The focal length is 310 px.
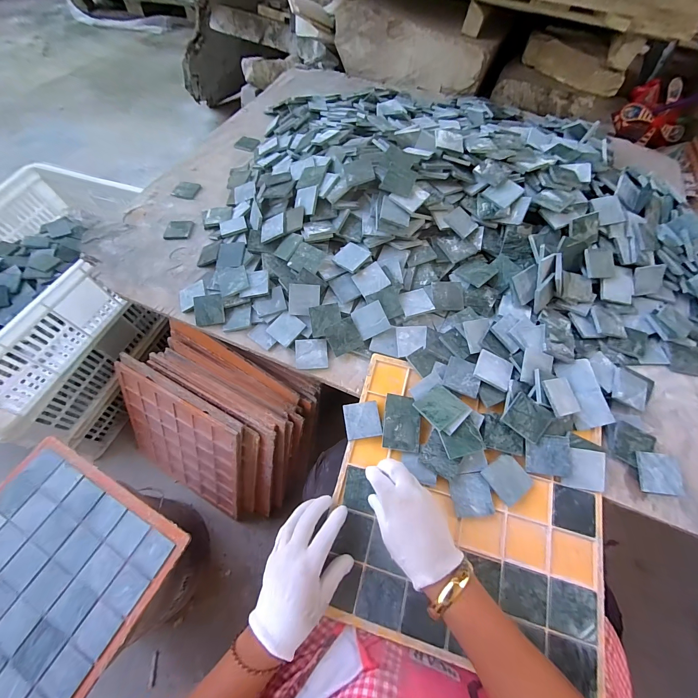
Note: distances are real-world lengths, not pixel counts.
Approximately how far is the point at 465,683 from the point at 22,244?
3.813ft

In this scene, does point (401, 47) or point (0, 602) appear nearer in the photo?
point (0, 602)

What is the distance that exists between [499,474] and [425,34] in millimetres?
1089

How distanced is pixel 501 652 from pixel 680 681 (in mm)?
801

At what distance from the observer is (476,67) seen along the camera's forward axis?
83.5 cm

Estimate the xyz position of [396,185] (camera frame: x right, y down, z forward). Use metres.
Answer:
(0.077, -0.263, 0.502)

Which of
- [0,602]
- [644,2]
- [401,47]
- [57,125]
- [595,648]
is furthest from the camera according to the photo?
[57,125]

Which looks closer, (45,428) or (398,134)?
(398,134)

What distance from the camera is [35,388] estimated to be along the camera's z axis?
25.13 inches

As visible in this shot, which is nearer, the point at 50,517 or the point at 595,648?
the point at 595,648

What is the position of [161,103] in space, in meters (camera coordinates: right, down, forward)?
(-0.976, -1.278, 1.627)

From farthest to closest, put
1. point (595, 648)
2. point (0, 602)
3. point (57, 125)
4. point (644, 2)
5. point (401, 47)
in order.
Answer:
point (57, 125) > point (401, 47) > point (644, 2) > point (0, 602) > point (595, 648)

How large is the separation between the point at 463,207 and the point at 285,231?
31.4cm

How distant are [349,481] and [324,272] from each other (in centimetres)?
32.4

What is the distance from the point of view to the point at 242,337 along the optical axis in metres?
0.520

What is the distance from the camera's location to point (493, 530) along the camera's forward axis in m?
0.383

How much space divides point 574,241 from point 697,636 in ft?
3.034

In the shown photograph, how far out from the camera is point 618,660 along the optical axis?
39.4 cm

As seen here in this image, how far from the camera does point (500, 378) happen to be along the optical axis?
1.430ft

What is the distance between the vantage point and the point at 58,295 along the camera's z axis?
614mm

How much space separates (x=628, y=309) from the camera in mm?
504

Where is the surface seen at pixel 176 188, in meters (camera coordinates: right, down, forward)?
(-0.381, -0.354, 0.691)

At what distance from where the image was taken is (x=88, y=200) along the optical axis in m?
0.815
